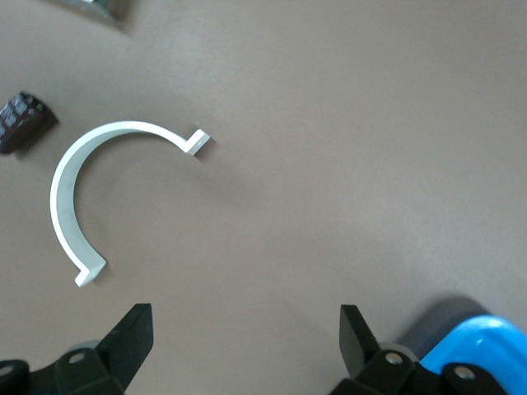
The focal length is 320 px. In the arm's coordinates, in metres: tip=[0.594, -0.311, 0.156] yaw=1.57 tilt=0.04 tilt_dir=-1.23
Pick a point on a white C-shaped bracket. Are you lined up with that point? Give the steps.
White C-shaped bracket: at (67, 189)
Where the gripper would land: (262, 245)
Offset right in the image: about -0.195 m
Offset up in the image: about 0.061 m
Image right, in the arm's axes = (cos(yaw), sin(yaw)) = (cos(1.57), sin(1.57)) = (0.001, 1.000)
Image up, in the arm's axes = (-sin(yaw), cos(yaw)) = (-1.000, 0.001)
Move = offset right * image right + offset up * image up = -0.195 * (0.001, 1.000) + 0.061 * (-1.000, 0.001) = (-0.061, -0.195) m
New position = tip + move = (0.594, -0.311) + (-0.061, -0.195) = (0.533, -0.506) m
Length of the move = sqrt((-0.061)^2 + (-0.195)^2) = 0.204 m
Lined up (within 0.02 m)? 0.204 >= 0.02, so no
